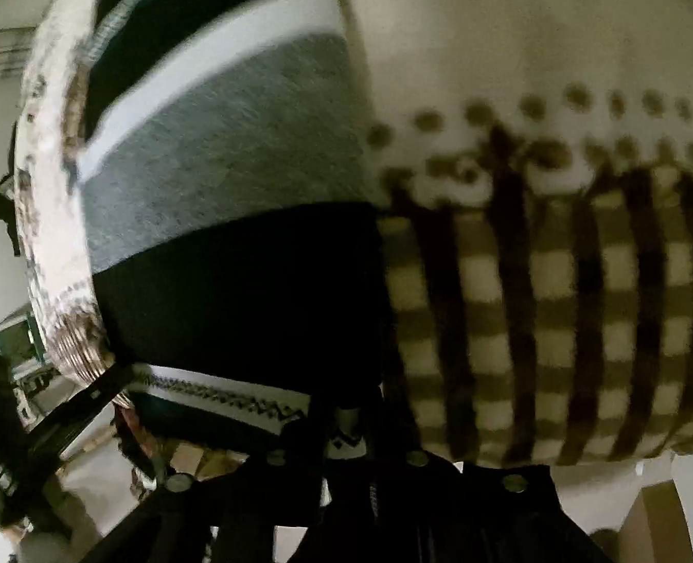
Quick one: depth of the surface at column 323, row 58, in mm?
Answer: 107 millimetres
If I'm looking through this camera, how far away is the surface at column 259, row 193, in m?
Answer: 0.133 metres
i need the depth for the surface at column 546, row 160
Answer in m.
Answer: 0.088 metres
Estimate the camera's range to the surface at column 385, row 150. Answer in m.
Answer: 0.111 metres
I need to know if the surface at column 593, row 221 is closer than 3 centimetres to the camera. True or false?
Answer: False
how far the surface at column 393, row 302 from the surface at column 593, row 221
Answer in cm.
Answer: 8.4 centimetres
